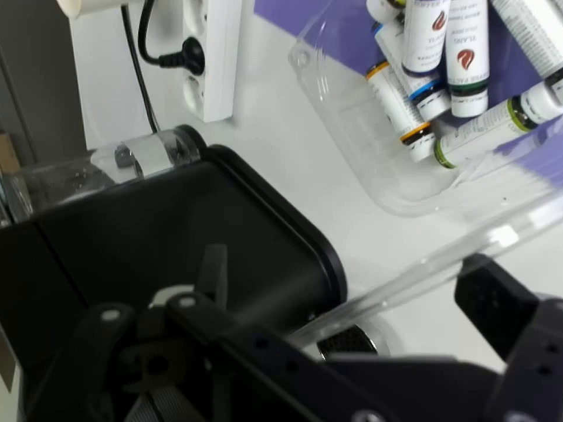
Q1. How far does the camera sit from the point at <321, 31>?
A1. 36.7 centimeters

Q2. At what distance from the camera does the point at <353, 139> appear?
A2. 38.1 centimeters

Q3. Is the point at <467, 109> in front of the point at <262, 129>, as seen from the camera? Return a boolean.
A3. True

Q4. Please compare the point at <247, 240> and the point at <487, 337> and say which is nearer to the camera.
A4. The point at <487, 337>

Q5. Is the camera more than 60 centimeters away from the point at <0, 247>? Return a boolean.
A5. False

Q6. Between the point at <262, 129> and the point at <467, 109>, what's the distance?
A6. 23.1 centimeters

